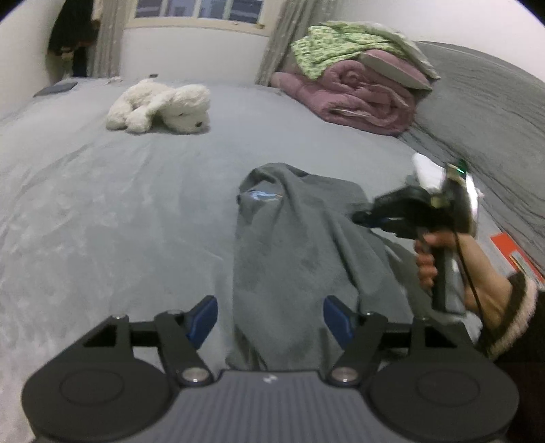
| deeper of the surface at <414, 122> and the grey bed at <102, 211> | surface at <414, 122> |
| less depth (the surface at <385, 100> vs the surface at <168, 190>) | surface at <168, 190> |
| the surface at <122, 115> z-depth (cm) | 49.3 |
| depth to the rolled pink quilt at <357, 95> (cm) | 92.3 |
